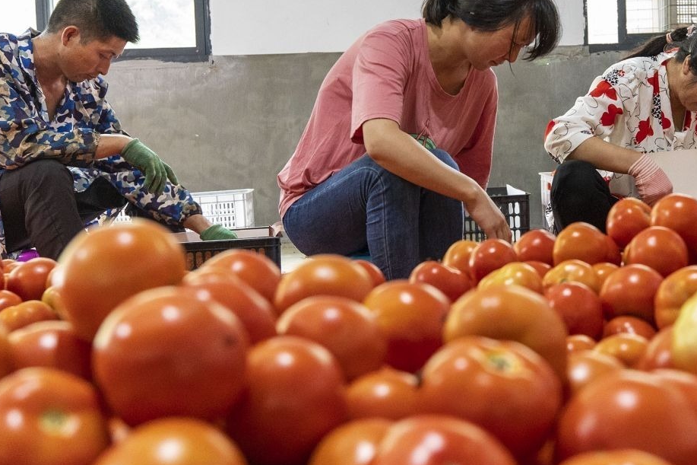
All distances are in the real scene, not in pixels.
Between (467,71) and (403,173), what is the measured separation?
57 centimetres

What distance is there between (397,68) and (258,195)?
4152 millimetres

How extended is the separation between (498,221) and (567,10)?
4.59m

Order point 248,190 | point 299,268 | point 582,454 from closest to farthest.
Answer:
point 582,454
point 299,268
point 248,190

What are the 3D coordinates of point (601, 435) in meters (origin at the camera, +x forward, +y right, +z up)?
(0.60, 0.15, -0.12)

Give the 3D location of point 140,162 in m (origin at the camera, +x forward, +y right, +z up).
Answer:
(3.20, -0.62, 0.21)

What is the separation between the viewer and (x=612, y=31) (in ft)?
21.9

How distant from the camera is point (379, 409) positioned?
67 centimetres

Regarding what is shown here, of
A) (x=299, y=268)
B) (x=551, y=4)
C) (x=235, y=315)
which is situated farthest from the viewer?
(x=551, y=4)

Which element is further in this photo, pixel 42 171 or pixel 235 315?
pixel 42 171

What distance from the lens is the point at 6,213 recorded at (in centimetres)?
290

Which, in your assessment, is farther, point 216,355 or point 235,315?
point 235,315

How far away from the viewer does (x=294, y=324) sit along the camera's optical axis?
2.40ft

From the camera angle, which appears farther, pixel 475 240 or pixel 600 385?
pixel 475 240

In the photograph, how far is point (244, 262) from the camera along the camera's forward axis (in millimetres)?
903

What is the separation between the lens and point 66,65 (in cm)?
303

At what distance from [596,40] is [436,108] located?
4174 millimetres

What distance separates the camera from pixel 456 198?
2.44m

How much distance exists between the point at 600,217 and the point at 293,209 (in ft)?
2.99

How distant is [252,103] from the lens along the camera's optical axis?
21.9ft

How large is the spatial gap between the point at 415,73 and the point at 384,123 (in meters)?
0.34

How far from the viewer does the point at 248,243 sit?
2.65 meters

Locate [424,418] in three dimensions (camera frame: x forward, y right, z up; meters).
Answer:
(0.58, 0.04, -0.11)
